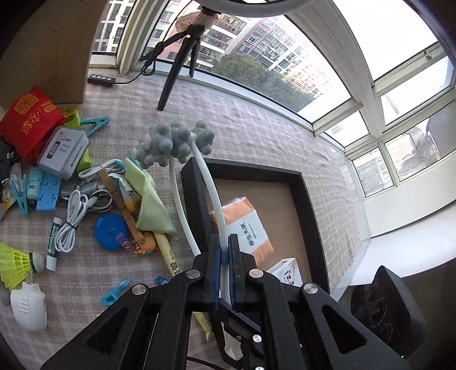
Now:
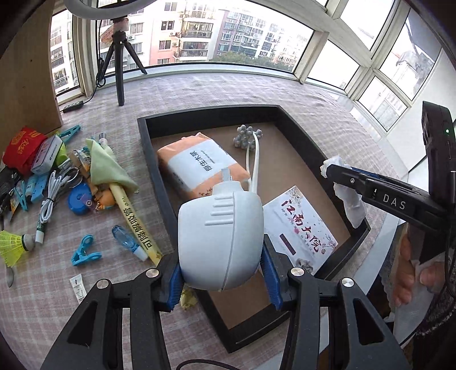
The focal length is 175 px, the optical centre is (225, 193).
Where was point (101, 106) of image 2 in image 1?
[136, 99]
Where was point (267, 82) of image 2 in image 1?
[290, 130]
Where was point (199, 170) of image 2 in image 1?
[245, 243]
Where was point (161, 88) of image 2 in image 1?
[203, 104]
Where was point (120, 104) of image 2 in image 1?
[159, 108]
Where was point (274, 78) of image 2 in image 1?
[296, 126]
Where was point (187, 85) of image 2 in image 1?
[227, 112]
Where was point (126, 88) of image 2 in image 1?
hidden
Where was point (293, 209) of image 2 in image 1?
[289, 277]
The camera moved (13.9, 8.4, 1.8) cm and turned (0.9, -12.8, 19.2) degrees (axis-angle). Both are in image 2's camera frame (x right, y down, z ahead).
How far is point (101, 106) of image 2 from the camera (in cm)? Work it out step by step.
Match in image 1: (136, 99)
Lens distortion: too large to triangulate
Estimated depth ~ 31.2 cm
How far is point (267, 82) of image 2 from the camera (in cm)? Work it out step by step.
Match in image 1: (290, 130)
Lens distortion: too large to triangulate
Estimated depth ~ 55.6 cm
